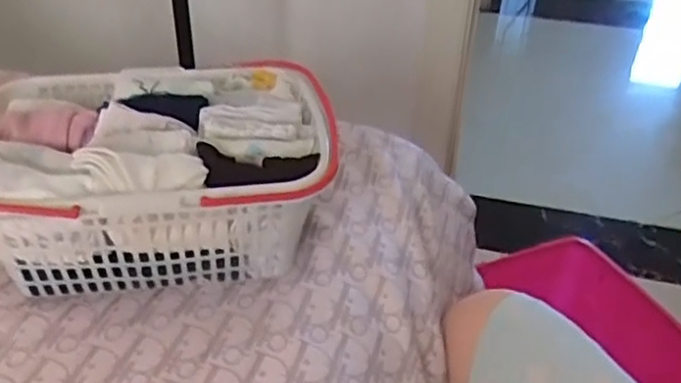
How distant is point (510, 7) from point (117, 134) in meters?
2.012

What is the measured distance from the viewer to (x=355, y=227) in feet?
1.961

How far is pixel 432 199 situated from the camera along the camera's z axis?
0.683 m

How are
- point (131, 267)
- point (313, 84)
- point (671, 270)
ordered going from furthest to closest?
1. point (671, 270)
2. point (313, 84)
3. point (131, 267)

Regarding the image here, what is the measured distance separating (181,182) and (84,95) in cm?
17.1

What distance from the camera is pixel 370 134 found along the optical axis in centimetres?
69.1

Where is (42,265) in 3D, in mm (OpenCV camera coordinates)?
(-219, 55, 493)

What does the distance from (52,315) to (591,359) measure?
0.407 m

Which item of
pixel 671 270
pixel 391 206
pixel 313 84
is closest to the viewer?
pixel 313 84

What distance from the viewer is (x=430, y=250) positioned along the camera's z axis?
65.0cm

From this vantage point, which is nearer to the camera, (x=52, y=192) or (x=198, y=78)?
(x=52, y=192)

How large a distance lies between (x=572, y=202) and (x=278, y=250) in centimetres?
228.2

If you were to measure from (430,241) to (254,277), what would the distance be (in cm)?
19.0

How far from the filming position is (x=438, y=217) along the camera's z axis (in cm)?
67.8

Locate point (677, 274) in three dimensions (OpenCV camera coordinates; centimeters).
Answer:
(60.7, 15.0, 125.1)

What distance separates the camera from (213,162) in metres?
0.498

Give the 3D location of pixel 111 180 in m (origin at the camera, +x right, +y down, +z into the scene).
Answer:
(-0.159, -0.007, 0.464)

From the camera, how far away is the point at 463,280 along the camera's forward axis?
0.705 meters

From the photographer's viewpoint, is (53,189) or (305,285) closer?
(53,189)

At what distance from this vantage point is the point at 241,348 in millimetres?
492

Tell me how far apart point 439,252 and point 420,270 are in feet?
0.257

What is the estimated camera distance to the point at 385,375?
511mm

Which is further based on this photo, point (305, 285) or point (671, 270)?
point (671, 270)
